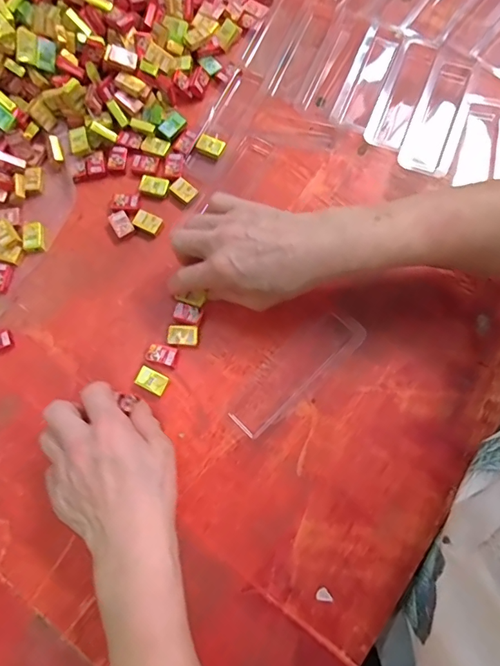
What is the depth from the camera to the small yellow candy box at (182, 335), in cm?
37.6
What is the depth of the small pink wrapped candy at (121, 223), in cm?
40.7
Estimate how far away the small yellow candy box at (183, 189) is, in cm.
41.3
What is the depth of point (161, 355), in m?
0.370
